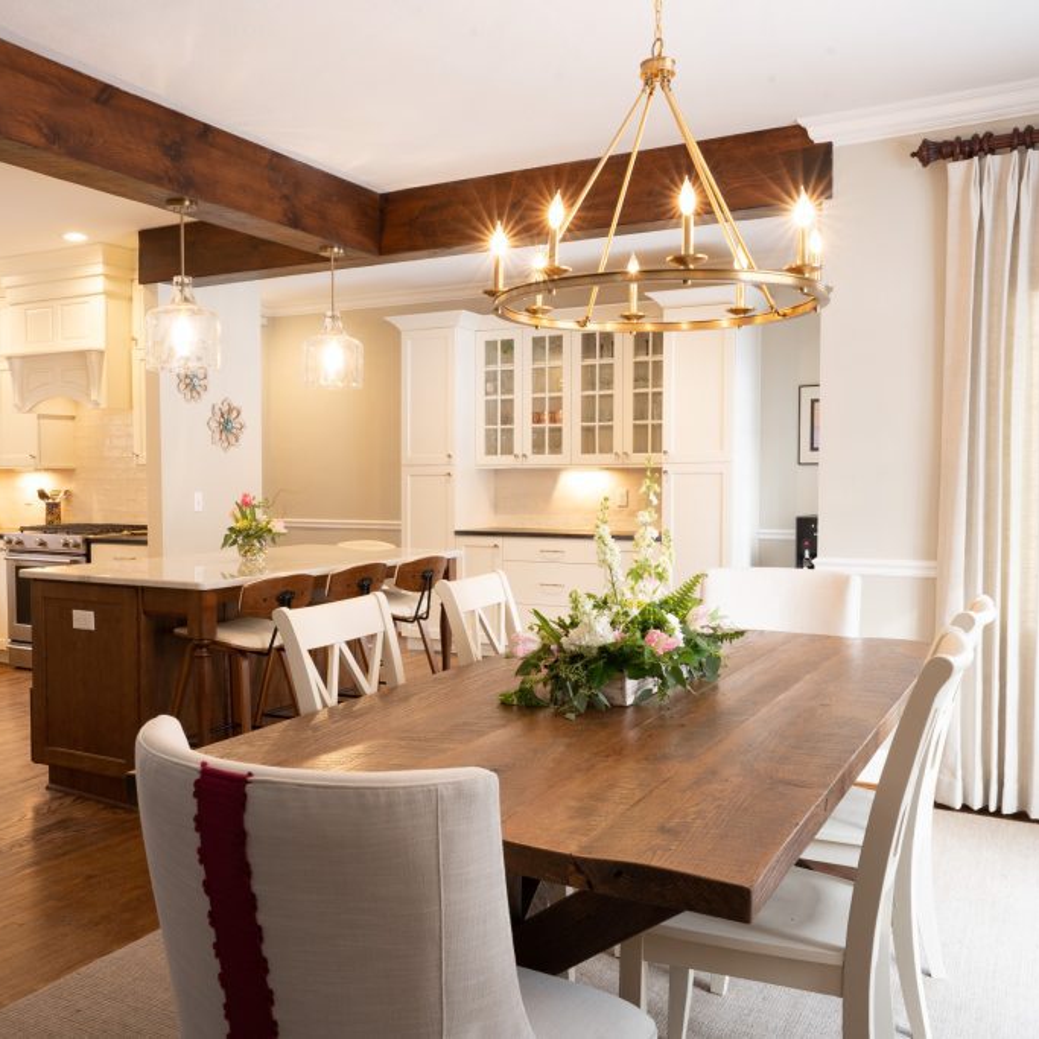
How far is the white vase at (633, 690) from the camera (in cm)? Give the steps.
Endpoints: (603, 691), (656, 692)
Physical span ~ 11.2 cm
Span in pixels = sqrt((656 - 603)**2 + (692 - 691)**2) = 53 px
Focal length ~ 1050 px
Distance = focal length * physical span / span in pixels = 1050 * 11.2 / 53 = 221.9 cm
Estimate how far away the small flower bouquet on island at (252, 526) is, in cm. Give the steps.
Endpoints: (269, 501), (234, 553)
Physical span ~ 26.3 cm
Span in pixels = sqrt((269 - 234)**2 + (553 - 501)**2) = 63 px
Distance = focal length * physical span / span in pixels = 1050 * 26.3 / 63 = 438.3 cm
